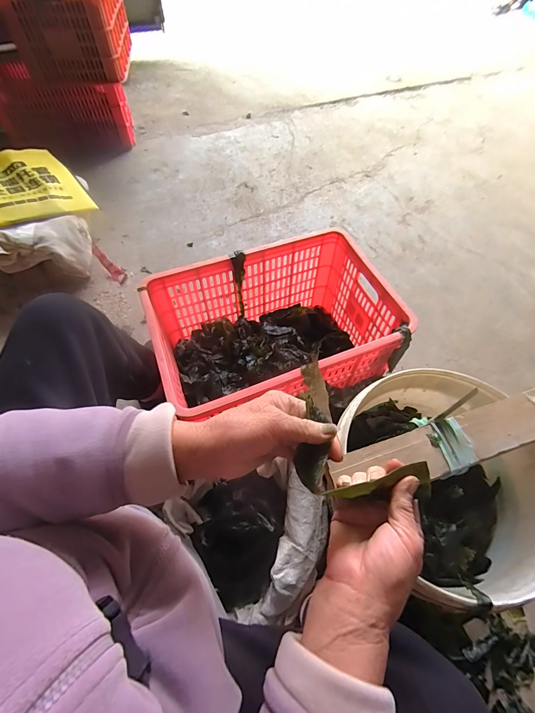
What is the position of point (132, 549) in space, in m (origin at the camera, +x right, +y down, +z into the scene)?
(-0.116, 0.165, 0.288)

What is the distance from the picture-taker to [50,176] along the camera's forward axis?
1.003 m

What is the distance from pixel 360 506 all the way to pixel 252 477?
364 millimetres

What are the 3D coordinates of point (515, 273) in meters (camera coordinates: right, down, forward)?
(0.882, -0.299, 1.121)

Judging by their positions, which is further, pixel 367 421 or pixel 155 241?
pixel 155 241

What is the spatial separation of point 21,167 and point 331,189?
3.644ft

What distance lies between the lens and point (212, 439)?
26.3cm

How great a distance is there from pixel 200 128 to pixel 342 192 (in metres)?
0.845

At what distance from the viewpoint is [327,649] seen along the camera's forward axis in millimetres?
234

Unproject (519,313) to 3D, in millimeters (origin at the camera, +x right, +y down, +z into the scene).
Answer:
(822, -144, 1034)

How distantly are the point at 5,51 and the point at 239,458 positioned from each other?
186.5 centimetres

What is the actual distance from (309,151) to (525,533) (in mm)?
1643

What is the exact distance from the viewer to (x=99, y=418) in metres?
0.277

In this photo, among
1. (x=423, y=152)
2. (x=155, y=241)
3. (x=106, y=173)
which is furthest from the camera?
(x=423, y=152)

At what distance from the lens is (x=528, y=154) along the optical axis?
1.513 m

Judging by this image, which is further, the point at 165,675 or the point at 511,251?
the point at 511,251

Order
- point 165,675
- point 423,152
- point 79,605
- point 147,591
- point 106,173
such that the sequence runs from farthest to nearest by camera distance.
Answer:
point 423,152, point 106,173, point 147,591, point 165,675, point 79,605

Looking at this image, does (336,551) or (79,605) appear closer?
(79,605)

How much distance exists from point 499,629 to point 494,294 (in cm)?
91.3

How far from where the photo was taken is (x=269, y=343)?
848 millimetres

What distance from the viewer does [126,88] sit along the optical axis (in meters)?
1.996

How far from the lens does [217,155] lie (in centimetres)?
148.6

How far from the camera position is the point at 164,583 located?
0.283m
